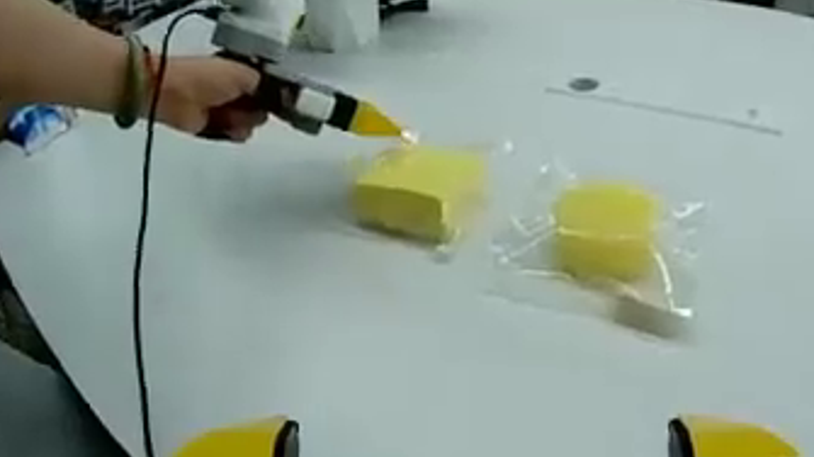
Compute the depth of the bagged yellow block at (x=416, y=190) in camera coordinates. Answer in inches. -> 15.6 in.
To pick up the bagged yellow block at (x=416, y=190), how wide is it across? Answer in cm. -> 10.5 cm.
